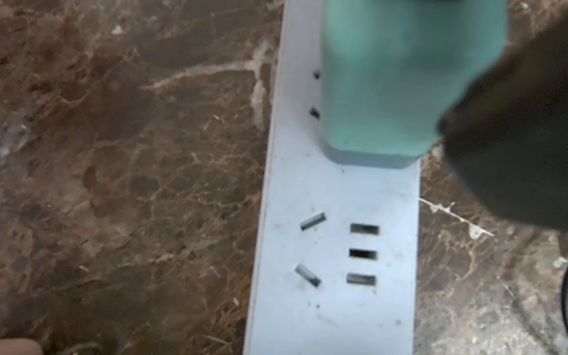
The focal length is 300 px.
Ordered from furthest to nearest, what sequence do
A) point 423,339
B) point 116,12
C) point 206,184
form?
1. point 116,12
2. point 206,184
3. point 423,339

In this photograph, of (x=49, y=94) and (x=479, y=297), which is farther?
(x=49, y=94)

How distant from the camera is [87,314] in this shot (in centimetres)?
11.0

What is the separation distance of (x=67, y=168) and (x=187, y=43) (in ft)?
0.210

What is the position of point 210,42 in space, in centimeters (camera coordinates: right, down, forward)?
(-2.8, -5.0, 13.1)

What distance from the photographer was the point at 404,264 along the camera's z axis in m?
0.074

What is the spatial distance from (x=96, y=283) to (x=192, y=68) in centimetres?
8.4

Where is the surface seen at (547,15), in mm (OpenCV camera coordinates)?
(110, -63, 121)

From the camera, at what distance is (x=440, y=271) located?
0.101 meters

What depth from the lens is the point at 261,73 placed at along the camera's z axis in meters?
0.126

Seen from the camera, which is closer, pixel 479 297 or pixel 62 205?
pixel 479 297

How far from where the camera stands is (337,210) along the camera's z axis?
7.9cm

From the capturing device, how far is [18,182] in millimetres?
124

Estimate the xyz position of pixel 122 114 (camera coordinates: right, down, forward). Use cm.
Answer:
(-6.1, -2.2, 12.7)

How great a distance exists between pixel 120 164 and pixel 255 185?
52mm

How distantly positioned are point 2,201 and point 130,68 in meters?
0.066

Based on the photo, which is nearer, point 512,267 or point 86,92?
point 512,267

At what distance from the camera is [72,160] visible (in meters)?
0.124

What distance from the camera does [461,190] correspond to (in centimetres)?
10.7

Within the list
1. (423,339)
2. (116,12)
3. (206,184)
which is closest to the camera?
(423,339)

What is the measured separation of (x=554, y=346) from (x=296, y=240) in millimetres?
100

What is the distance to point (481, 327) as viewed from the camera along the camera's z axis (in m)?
0.095

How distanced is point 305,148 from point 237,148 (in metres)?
0.042
